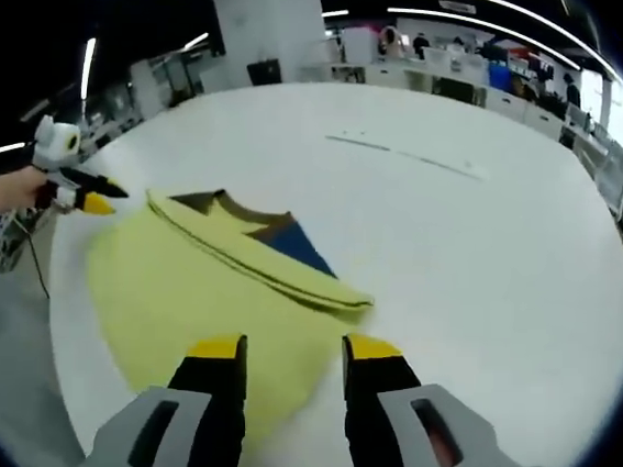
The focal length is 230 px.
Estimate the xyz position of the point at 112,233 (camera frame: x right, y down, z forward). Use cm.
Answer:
(-31.5, -0.1, 27.3)

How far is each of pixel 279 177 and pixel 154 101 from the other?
682.6cm

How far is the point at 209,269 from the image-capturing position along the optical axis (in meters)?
0.205

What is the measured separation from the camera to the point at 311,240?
0.227 metres

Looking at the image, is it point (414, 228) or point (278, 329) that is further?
point (414, 228)

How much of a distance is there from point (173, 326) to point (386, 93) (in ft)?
2.814

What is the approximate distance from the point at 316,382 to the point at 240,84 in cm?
345.3

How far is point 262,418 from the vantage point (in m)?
0.113

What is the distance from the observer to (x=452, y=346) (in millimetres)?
133

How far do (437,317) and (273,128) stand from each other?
1.623 ft

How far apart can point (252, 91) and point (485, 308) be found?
127.7cm

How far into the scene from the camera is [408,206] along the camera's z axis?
0.247 metres

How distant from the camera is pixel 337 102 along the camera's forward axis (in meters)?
0.614

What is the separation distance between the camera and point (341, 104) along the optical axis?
23.20 inches

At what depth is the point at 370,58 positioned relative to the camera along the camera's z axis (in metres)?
1.774

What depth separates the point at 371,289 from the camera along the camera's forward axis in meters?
0.180

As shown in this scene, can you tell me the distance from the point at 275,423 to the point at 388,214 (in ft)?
0.714

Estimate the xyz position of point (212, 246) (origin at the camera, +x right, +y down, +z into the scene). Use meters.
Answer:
(-0.100, 0.013, 0.222)

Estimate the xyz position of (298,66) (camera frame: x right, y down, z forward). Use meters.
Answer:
(-0.122, -2.070, 2.351)

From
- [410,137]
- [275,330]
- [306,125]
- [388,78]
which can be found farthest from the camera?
[388,78]

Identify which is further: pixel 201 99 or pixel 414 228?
pixel 201 99

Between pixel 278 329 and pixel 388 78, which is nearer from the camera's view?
pixel 278 329

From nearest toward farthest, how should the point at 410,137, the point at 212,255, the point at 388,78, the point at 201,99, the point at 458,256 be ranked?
the point at 458,256 < the point at 212,255 < the point at 410,137 < the point at 201,99 < the point at 388,78
